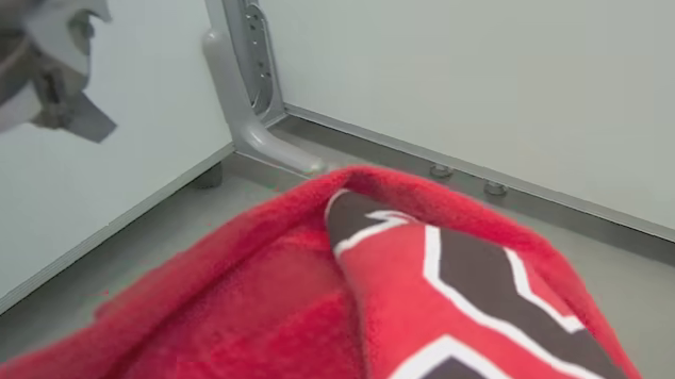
| nearest to cam (point 594,127|point 195,164) | point 594,127 |
| point 262,78 minus point 526,25 depth (cm) | 30 |
| point 583,115 distance to camera (cm) | 61 |
| depth to point 635,142 (cm) | 58 |
| estimated depth of point 109,59 (cm) | 65 |
| measured distance point 195,164 to point 583,115 (cm) | 53 |
| dist point 635,142 to point 109,59 (cm) | 61 |
